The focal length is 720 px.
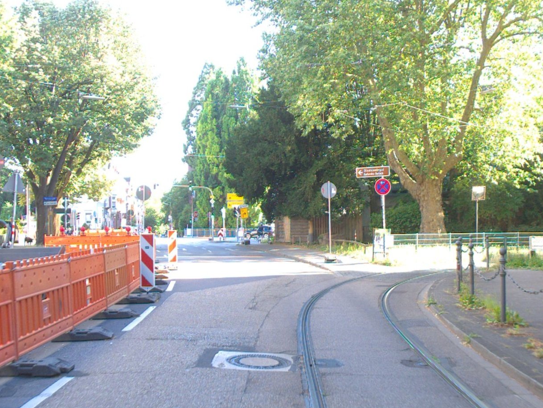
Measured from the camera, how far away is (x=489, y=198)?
41.6 m

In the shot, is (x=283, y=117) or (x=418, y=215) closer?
(x=418, y=215)

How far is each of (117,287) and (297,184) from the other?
32800mm

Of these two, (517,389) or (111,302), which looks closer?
(517,389)

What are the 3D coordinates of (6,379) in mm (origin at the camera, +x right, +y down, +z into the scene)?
(-2684, 1692, 7306)

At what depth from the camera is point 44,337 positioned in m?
8.40

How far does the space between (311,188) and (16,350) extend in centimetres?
3666

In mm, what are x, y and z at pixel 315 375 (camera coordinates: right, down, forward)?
(476, 1765, 7746)

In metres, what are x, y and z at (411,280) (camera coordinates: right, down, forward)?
(3.89, 2.03, 19.81)

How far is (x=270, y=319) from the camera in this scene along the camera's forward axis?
12138 millimetres

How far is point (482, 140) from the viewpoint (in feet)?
122

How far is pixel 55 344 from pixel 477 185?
33.6 metres

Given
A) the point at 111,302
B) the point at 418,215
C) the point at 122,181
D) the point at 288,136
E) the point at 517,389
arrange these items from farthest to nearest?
the point at 122,181 > the point at 288,136 > the point at 418,215 > the point at 111,302 > the point at 517,389

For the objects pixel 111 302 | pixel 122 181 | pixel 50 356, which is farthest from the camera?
pixel 122 181

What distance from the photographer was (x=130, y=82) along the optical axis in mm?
47775

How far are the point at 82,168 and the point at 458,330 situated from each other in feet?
160

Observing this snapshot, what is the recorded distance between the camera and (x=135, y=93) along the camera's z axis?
45.2 metres

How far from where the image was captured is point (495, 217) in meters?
40.9

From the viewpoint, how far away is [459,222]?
45080 millimetres

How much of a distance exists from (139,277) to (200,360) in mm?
8149

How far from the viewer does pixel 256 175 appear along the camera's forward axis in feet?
156

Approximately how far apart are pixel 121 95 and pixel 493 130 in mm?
24203

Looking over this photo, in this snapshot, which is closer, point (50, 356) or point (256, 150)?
point (50, 356)
